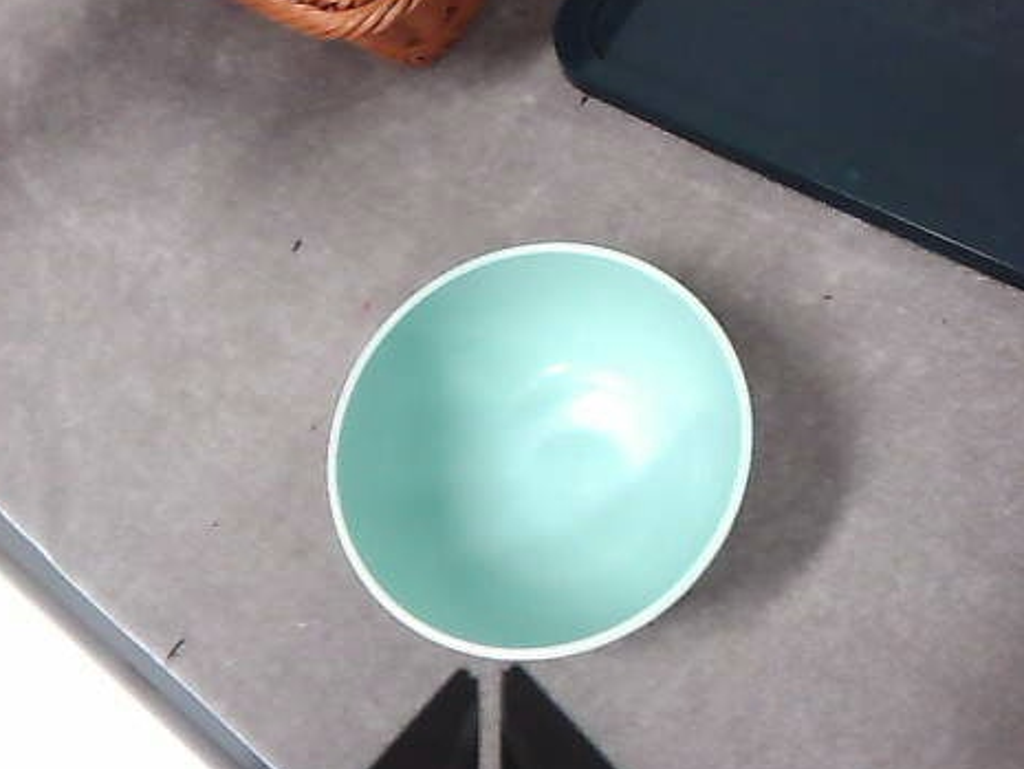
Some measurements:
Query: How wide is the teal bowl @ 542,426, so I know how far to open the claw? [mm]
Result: 123 mm.
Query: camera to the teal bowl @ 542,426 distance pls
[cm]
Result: 33.0 cm.
